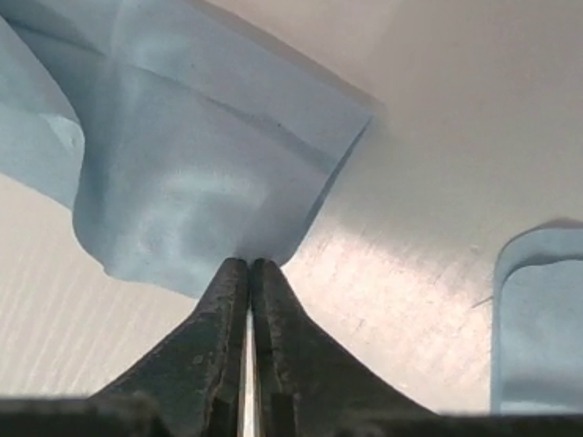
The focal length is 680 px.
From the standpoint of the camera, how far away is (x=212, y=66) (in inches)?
6.39

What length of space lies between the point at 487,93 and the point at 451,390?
0.077 metres

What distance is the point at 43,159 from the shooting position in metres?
0.188

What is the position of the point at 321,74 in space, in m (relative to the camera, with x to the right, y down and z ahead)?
(0.007, -0.034, 0.159)

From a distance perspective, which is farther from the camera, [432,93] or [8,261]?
[8,261]

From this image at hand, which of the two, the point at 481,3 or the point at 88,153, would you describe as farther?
the point at 88,153

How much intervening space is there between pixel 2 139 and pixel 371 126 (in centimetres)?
10.7

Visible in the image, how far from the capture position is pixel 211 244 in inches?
6.74

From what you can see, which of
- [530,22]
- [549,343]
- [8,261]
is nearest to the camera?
[530,22]

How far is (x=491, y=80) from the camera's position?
0.150 metres

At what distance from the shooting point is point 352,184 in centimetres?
16.7

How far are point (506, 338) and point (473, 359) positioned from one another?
1.1 cm

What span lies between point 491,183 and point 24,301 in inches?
5.71

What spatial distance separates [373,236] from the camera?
0.170m

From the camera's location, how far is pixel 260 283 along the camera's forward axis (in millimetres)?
125

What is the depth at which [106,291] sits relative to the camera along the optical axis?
20.0cm

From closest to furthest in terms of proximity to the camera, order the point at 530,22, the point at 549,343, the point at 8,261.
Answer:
the point at 530,22, the point at 549,343, the point at 8,261

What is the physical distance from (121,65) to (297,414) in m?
0.124

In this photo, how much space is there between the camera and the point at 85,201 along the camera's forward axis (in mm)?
184

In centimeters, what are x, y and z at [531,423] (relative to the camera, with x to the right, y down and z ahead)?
(1.2, 1.0, 3.5)

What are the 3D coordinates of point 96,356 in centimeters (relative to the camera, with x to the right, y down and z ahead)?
(-6.1, 4.3, 20.9)

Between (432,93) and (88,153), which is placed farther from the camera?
(88,153)

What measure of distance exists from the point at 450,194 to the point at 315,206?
1.27 inches
